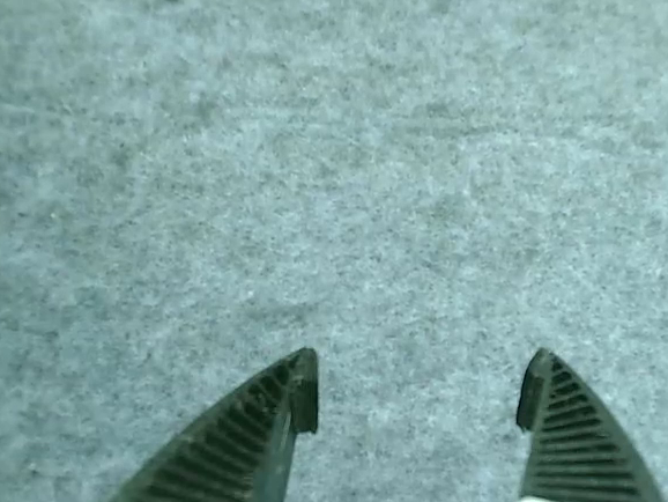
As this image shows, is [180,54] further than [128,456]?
Yes

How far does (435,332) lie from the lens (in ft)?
0.501

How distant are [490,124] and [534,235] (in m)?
0.039

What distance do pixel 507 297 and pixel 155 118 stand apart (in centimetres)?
12.0

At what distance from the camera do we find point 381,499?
14.1 centimetres

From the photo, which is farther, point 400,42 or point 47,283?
point 400,42

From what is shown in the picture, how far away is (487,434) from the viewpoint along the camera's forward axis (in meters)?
0.147

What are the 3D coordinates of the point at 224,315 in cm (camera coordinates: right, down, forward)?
(-3.1, 1.8, 14.9)

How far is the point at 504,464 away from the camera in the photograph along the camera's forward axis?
0.477 ft

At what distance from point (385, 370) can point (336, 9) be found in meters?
0.117

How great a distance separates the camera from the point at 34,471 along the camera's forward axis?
13.7cm

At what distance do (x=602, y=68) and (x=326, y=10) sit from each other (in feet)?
0.316

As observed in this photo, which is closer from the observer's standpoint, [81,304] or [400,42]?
[81,304]

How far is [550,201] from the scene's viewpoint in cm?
16.5

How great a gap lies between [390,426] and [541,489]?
0.225 feet

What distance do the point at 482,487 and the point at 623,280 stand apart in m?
0.077

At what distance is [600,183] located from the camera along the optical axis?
16.8 centimetres

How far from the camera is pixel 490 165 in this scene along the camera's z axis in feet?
0.545

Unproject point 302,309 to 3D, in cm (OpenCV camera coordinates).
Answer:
(-0.9, 1.7, 15.1)

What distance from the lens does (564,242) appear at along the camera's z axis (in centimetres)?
16.2

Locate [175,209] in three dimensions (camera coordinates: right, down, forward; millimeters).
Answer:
(-46, -12, 155)
